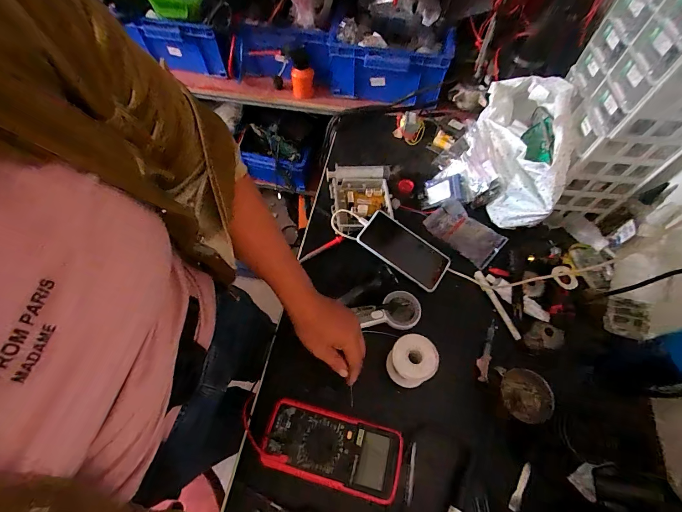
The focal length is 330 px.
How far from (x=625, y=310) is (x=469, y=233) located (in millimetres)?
267

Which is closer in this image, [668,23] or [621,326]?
[668,23]

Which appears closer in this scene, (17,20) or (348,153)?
(17,20)

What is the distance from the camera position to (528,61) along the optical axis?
692 mm

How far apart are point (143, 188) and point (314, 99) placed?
76.3cm

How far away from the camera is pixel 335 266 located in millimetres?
597

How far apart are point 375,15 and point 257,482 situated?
1.018 m

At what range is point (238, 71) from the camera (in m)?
0.887

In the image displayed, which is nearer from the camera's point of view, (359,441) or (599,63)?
(359,441)

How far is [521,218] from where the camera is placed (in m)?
0.589

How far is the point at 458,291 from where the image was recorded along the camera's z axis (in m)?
0.580

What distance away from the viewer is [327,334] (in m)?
0.390

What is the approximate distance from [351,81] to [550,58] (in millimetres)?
437

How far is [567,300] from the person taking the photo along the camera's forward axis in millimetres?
544

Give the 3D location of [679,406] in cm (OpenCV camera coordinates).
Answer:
(43.3, 19.2, 42.1)

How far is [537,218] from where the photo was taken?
573mm

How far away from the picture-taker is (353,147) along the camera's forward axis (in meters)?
0.777

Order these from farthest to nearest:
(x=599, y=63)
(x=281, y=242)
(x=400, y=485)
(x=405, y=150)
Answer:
(x=405, y=150) > (x=599, y=63) > (x=400, y=485) > (x=281, y=242)

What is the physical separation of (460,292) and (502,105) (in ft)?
1.155

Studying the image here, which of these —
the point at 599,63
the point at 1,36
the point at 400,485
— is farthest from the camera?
the point at 599,63

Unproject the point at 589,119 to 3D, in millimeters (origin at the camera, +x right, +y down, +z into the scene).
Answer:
(380, -209, 504)

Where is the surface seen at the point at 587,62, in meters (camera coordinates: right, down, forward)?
(0.394, -0.308, 0.525)

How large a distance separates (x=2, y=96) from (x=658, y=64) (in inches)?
24.32
